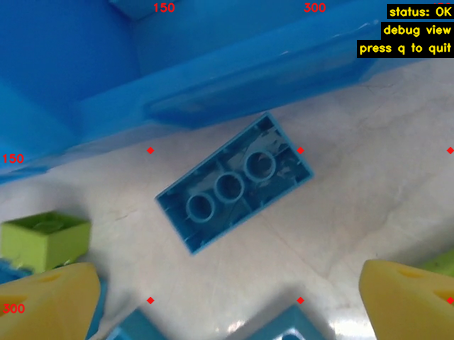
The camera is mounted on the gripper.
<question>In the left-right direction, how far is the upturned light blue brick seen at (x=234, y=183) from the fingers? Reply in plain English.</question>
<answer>Lining my fingers up with the upturned light blue brick seen at (x=234, y=183) takes a sideways move of 0.3 cm right.</answer>
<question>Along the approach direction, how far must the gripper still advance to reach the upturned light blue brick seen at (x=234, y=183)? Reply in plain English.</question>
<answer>Only counting the approach direction, the upturned light blue brick seen at (x=234, y=183) is forward of the fingertip plane by 4.2 cm.</answer>
